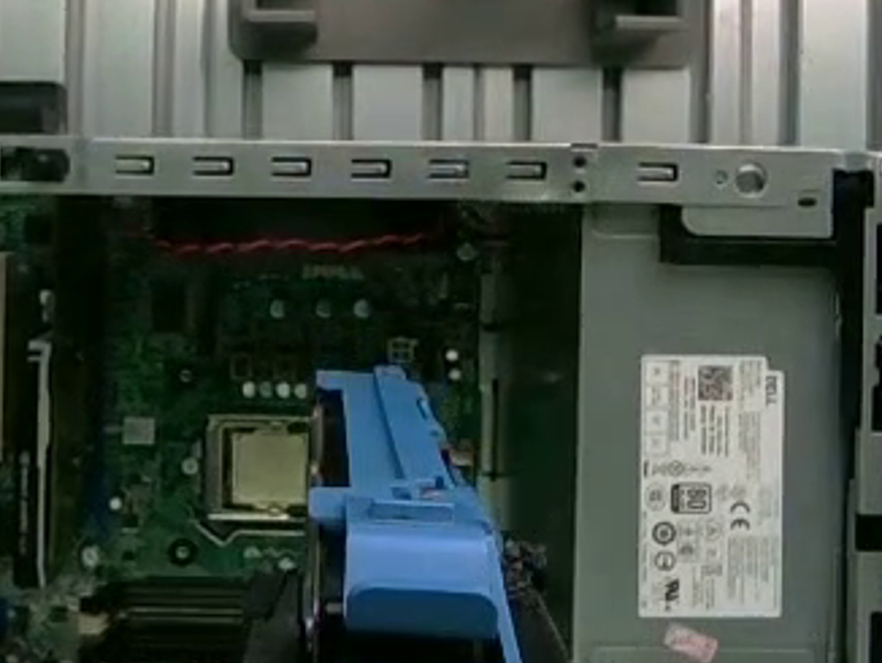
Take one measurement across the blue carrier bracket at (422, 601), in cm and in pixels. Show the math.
Real size ≈ 1.9 cm
Edges: (345, 608), (504, 594)
Size in pixels = √((504 − 345)² + (608 − 594)²) = 160 px
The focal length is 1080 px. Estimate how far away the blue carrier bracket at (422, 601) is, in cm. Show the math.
Distance from the camera = focal length × real size / size in pixels = 1080 × 1.9 / 160 = 12.8 cm
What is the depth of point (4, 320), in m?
0.444
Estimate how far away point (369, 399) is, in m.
0.233
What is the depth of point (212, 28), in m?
0.470
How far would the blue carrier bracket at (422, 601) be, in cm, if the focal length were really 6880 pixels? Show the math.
Distance from the camera = focal length × real size / size in pixels = 6880 × 1.9 / 160 = 81.7 cm
